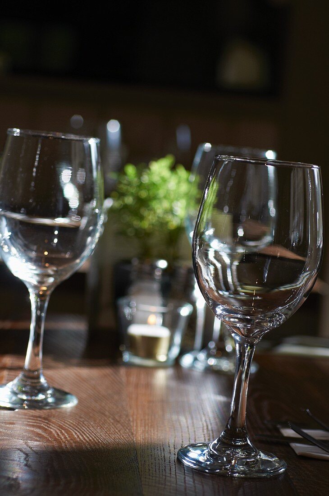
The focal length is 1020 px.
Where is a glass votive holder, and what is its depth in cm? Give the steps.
Location: (152, 331)
Opposite edges: (120, 349), (192, 306)
Size in the image = sqrt((192 - 120)^2 + (349 - 306)^2) = 84 px
True size ≈ 7.6 cm
Depth = focal length * true size / size in the image = 1020 * 7.6 / 84 = 92.3 cm
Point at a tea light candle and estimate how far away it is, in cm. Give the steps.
Location: (149, 341)
Opposite edges: (126, 332), (168, 349)
Size in the image = sqrt((168 - 126)^2 + (349 - 332)^2) = 45 px
True size ≈ 4.1 cm
Depth = focal length * true size / size in the image = 1020 * 4.1 / 45 = 92.9 cm
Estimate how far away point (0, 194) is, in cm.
74.5
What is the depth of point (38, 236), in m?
0.75
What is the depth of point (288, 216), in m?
0.66
